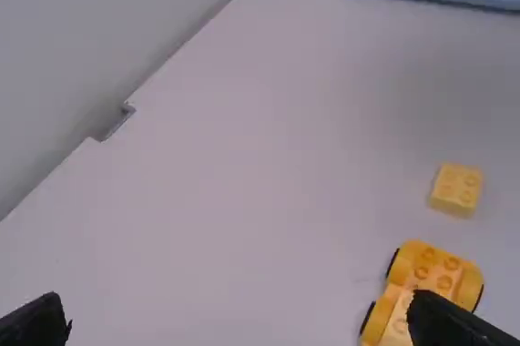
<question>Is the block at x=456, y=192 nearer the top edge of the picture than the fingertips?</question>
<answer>Yes.</answer>
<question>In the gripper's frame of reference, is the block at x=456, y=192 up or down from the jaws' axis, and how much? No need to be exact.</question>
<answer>It's 0.06 m down.</answer>
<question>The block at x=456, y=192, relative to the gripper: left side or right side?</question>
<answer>Right for the block at x=456, y=192.</answer>
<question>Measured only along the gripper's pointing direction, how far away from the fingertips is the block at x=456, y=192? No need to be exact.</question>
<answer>Around 0.18 m forward.</answer>
